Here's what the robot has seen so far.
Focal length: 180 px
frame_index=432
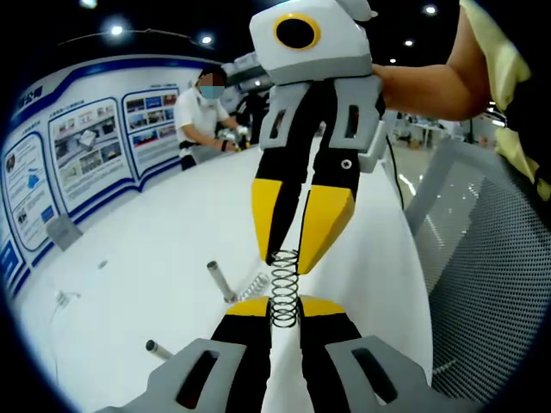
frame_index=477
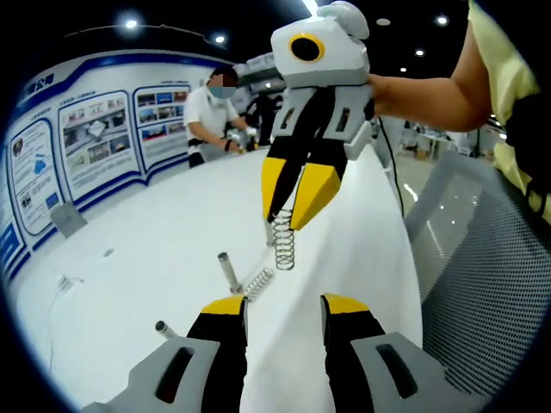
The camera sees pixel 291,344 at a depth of 0.141 m.
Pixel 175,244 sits 0.315 m from the camera.
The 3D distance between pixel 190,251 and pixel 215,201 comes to 0.230 m.
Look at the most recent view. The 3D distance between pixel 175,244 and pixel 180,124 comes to 2.439 m.
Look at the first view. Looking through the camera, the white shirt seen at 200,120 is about 1.115 m away.
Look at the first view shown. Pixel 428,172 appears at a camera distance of 0.232 m.
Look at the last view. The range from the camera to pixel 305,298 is 0.192 m.
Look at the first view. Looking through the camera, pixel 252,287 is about 0.204 m away.
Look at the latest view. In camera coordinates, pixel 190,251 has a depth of 0.292 m.
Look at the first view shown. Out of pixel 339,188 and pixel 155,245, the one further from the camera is pixel 155,245.
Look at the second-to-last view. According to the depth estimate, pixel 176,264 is 0.261 m from the camera.
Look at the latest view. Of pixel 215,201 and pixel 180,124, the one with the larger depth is pixel 180,124.
